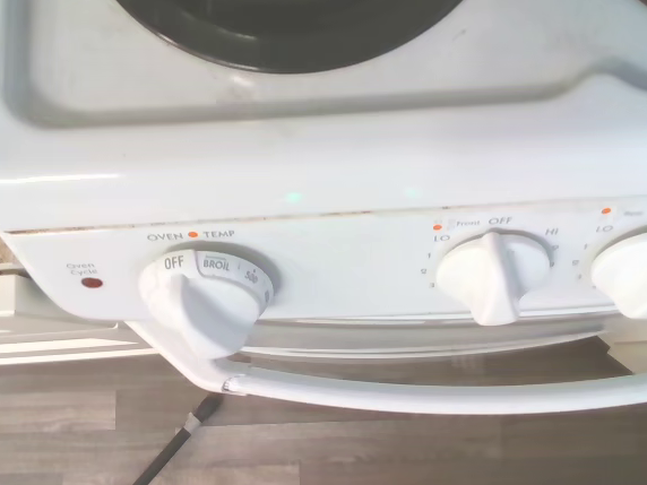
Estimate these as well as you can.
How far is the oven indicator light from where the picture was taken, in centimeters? 31.9
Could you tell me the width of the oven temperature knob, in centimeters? 5.4
